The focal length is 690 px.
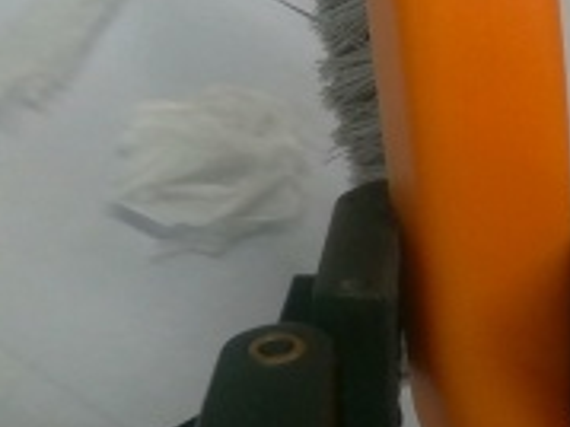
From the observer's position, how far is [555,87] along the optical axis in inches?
3.09

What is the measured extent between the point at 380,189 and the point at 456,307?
1.19 inches

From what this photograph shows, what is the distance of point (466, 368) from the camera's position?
0.085 m

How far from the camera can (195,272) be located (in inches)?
7.70

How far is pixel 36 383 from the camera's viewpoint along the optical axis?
18.8cm

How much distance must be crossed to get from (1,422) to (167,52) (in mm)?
110

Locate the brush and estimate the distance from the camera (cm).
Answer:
(460, 58), 7.9 cm

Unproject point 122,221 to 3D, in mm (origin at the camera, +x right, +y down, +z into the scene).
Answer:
(-43, 2, 200)

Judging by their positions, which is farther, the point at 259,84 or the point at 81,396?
the point at 259,84

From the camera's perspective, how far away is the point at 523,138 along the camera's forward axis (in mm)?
80

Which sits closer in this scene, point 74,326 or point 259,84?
point 74,326

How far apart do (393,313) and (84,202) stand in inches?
5.65

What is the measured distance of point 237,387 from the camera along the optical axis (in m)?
0.067

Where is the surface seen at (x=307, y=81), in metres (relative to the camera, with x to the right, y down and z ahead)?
(0.008, -0.041, 0.214)

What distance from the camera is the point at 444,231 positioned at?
83 mm

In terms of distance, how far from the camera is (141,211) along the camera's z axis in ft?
0.659

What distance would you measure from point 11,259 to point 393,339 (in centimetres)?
14.7
